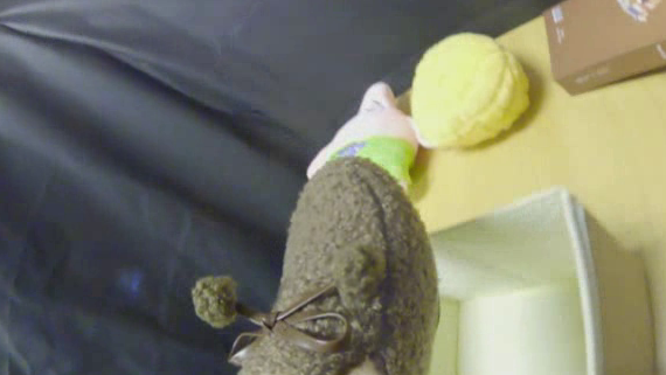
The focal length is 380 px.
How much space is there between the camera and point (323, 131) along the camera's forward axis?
3.297 ft

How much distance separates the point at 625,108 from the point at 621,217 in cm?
15.4

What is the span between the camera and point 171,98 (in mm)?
875

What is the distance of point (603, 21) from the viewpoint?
0.34m

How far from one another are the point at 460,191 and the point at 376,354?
40.1 cm

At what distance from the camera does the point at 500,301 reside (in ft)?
1.06

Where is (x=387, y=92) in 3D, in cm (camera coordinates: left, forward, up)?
(-9.2, 69.3, 20.5)

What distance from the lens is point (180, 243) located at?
821mm

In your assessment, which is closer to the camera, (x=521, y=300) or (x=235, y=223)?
(x=521, y=300)

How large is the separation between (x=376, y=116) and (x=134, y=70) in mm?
653

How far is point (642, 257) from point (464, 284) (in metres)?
0.16

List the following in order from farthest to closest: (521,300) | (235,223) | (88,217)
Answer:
(235,223) > (88,217) > (521,300)

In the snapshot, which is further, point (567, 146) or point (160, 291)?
point (160, 291)

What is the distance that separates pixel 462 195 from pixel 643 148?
0.24 metres

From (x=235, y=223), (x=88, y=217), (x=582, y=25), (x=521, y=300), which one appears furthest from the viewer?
(x=235, y=223)

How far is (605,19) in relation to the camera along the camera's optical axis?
0.33 metres

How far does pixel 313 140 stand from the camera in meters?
1.04

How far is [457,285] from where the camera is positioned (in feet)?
1.04

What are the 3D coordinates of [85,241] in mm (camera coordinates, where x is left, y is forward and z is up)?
(550, 713, -95)

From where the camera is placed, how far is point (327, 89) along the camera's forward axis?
889 millimetres

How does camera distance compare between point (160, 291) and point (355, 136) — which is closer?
point (355, 136)

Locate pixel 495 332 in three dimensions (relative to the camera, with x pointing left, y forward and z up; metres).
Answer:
(-0.150, 0.308, -0.152)

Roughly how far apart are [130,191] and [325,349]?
83.1 cm
